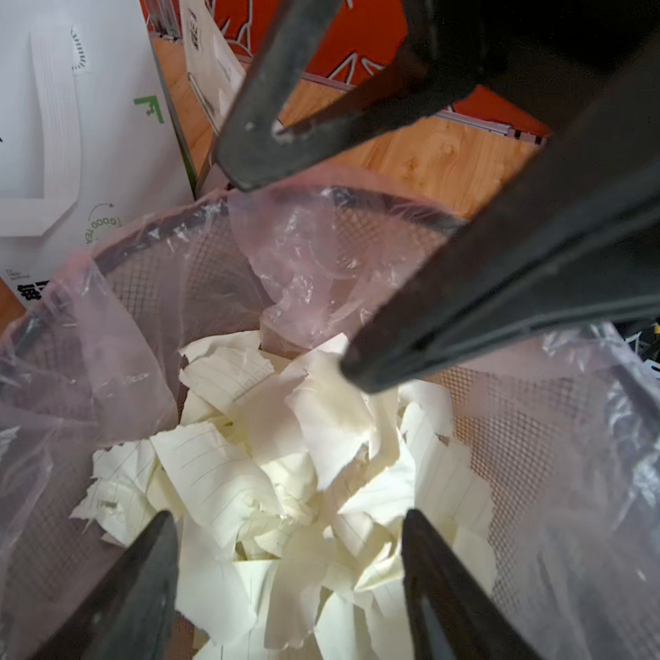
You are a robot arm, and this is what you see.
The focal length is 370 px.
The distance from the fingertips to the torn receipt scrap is 111 mm.
